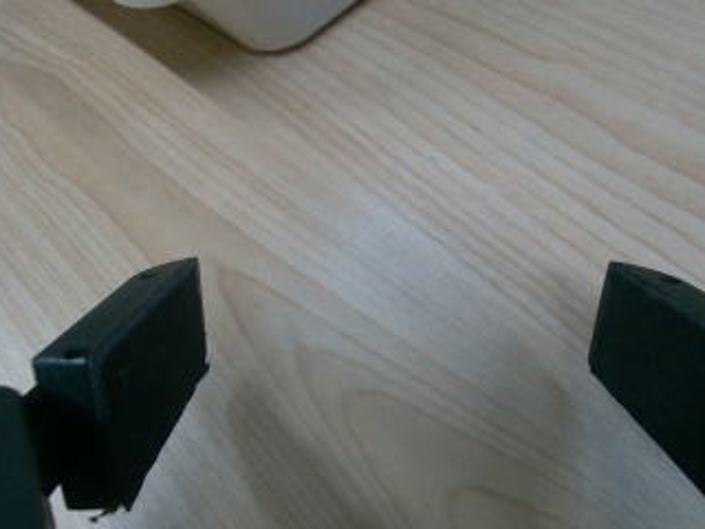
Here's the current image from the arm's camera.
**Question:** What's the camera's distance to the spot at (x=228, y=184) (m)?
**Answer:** around 0.138 m

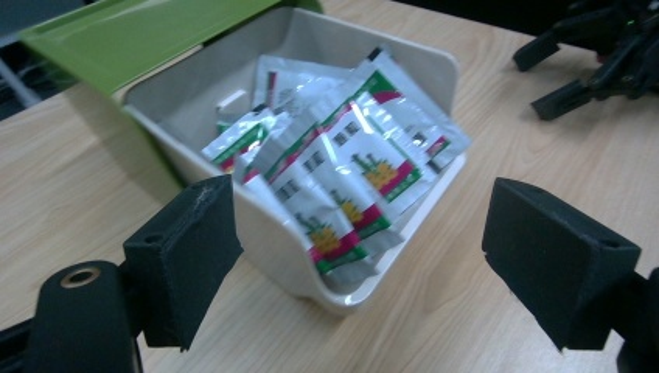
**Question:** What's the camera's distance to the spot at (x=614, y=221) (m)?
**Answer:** around 0.235 m

